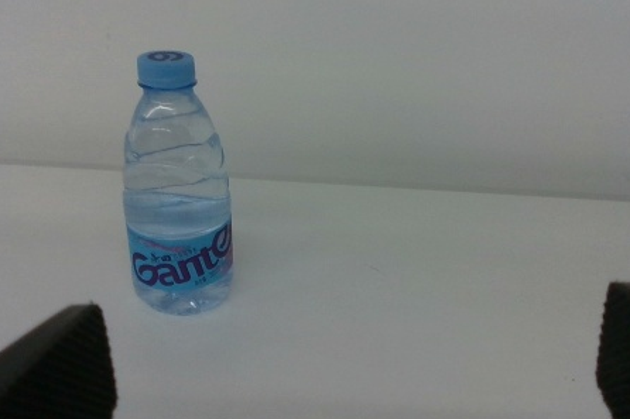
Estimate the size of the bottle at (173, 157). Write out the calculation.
Real span ≈ 17.1 cm
Edge pixels: (165, 52), (185, 313)
Span in the image = √((185 - 165)² + (313 - 52)²) = 262 px
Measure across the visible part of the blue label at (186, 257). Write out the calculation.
Real span ≈ 6.6 cm
Edge pixels: (132, 260), (232, 255)
Span in the image = √((232 - 132)² + (260 - 255)²) = 100 px
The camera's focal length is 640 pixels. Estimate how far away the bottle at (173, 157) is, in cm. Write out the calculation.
Distance from the camera = focal length · real span / span in the image = 640 · 17.1 / 262 = 41.8 cm
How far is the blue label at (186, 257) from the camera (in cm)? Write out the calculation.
Distance from the camera = focal length · real span / span in the image = 640 · 6.6 / 100 = 42.2 cm
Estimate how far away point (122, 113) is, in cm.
63.9
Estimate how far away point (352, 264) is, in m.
0.50
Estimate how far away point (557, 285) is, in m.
0.48
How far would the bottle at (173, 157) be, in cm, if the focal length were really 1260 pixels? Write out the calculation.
Distance from the camera = focal length · real span / span in the image = 1260 · 17.1 / 262 = 82.2 cm
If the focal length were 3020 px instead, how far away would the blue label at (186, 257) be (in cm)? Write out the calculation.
Distance from the camera = focal length · real span / span in the image = 3020 · 6.6 / 100 = 199.3 cm
